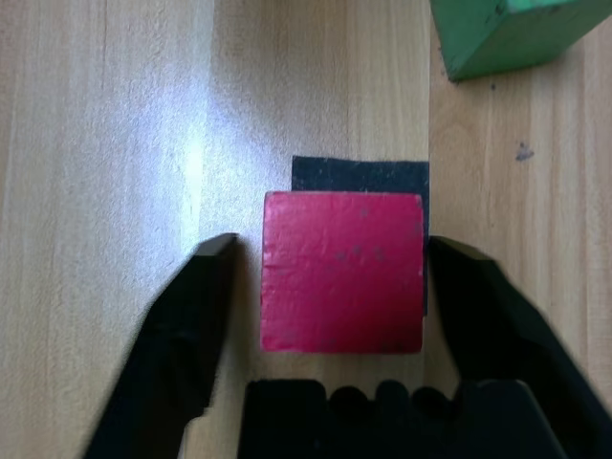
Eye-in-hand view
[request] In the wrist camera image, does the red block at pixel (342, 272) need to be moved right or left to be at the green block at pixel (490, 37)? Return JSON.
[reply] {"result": "right"}
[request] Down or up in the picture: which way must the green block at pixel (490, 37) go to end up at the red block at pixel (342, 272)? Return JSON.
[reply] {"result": "down"}
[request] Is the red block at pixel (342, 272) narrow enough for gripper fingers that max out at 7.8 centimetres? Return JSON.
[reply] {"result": true}
